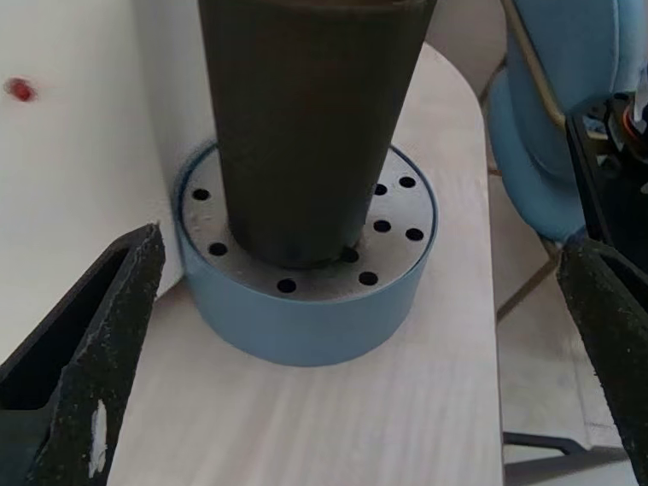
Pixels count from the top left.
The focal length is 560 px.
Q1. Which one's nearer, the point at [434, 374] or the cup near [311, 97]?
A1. the cup near [311, 97]

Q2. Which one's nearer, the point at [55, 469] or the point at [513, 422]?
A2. the point at [55, 469]

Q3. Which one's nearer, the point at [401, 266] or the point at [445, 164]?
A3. the point at [401, 266]

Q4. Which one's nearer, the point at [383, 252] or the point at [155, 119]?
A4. the point at [155, 119]

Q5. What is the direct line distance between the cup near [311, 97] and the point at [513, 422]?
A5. approx. 0.969 meters

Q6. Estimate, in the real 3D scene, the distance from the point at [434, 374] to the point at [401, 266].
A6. approx. 0.060 meters

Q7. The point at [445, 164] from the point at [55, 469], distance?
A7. approx. 0.330 meters

